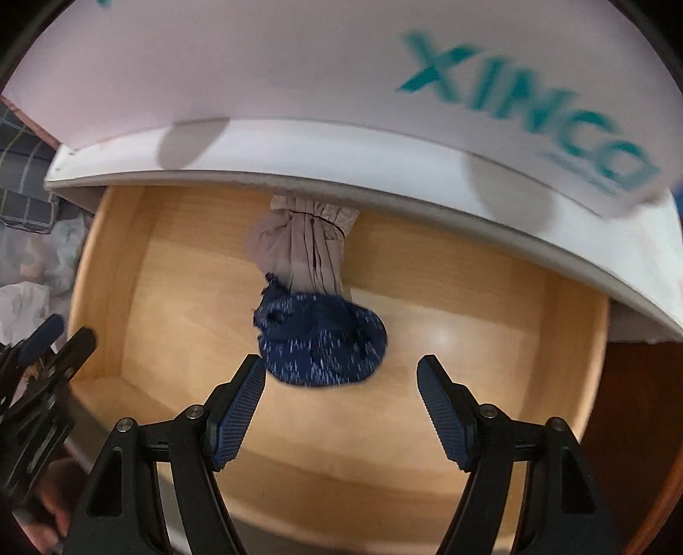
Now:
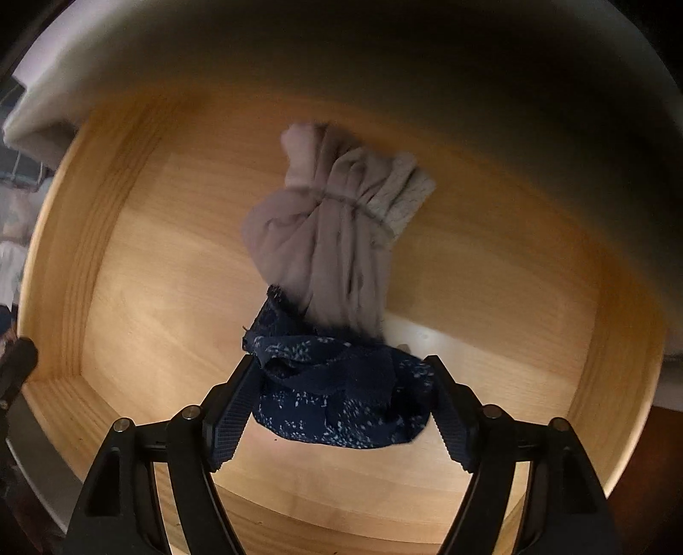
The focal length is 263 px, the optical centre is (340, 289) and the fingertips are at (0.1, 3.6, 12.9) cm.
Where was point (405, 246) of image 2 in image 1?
[359, 239]
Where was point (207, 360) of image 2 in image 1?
[227, 340]
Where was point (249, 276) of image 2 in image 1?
[253, 274]
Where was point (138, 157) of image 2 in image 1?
[159, 199]
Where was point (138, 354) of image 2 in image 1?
[172, 345]
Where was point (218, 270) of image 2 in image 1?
[230, 274]
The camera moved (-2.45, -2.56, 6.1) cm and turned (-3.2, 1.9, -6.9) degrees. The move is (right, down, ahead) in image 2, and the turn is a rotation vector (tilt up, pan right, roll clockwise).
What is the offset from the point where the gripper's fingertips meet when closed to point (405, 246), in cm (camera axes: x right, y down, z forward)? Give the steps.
In image 1: (359, 239)
Lens distortion: small
Without the rotation = (359, 239) rotated by (3.2, -1.9, 6.9) degrees = (357, 226)
Shift in x = 357 - 405 = -48 px
Pixels from centre = 357 - 340 = 17 px
Depth = (focal length * move right - pixels from centre * move ahead) / shift = (263 * (-2.45) - 17 * 6.1) / (-48) = (-644.35 - 103.7) / (-48) = -748.05 / (-48) = 15.6 cm
Right of the camera: about 4.0 cm
Down from the camera: about -2.6 cm
From the fingertips = (right, down, depth) - fingertips = (4.0, -2.6, 15.6) - (0.1, 3.6, 12.9) = (3.9, -6.2, 2.7) cm
Between the fingers? no
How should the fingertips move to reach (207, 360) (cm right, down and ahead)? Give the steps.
In image 1: (227, 340)
Lens distortion: too large to triangulate
Depth by eye: about 14.7 cm
Right of the camera: about -8.4 cm
Down from the camera: about 4.5 cm
From the fingertips = (right, down, depth) - fingertips = (-8.4, 4.5, 14.7) - (0.1, 3.6, 12.9) = (-8.5, 0.9, 1.8) cm
Between the fingers? no
